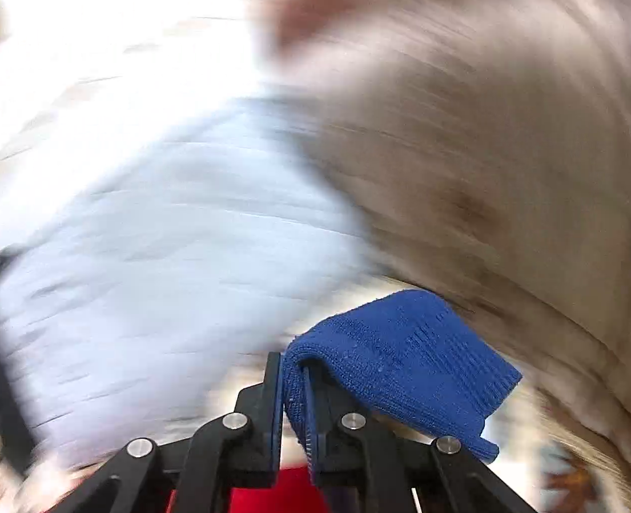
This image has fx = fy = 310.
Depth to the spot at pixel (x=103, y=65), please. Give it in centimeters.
47.8

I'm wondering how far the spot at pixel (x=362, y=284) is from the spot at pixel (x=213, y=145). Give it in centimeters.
26.1

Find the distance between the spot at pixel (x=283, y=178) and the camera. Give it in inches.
14.6

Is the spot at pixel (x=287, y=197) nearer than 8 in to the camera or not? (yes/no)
no

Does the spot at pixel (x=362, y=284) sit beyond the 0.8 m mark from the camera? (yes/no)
no

